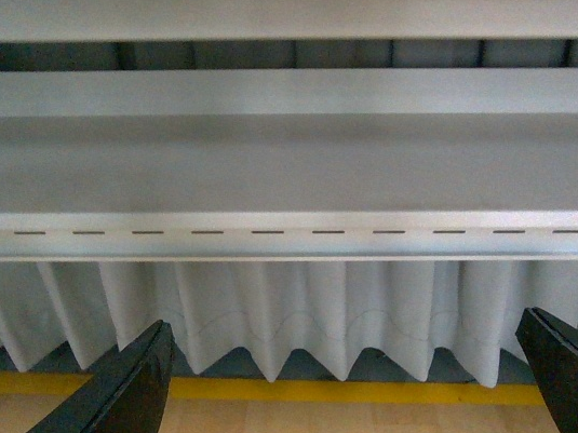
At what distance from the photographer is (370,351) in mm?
819

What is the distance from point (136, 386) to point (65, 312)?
81.6 cm

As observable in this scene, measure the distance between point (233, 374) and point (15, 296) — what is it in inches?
17.94

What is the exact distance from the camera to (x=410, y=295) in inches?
30.34

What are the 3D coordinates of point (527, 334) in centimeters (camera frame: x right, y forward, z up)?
(5.4, 9.5, -2.6)

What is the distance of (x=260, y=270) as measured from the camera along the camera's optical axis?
73.5cm

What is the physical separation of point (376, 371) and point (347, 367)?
0.077 meters

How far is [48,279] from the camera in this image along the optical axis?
0.756 meters

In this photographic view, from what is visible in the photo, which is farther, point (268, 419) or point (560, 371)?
point (268, 419)

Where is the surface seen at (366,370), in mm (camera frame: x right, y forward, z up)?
(147, 804, -292)

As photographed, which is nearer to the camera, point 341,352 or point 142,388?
point 142,388

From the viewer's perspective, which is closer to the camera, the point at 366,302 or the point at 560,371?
the point at 560,371

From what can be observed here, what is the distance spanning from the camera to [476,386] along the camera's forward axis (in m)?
0.783

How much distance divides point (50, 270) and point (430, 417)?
2.346ft

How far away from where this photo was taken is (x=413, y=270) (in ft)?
2.442

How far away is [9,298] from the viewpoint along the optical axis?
83.5 centimetres

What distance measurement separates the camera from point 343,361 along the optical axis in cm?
76.1

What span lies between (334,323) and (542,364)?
71.8cm

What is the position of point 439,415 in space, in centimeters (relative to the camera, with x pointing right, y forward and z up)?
(26.6, 74.7, -35.3)

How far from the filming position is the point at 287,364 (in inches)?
31.85

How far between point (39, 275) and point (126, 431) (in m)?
0.885
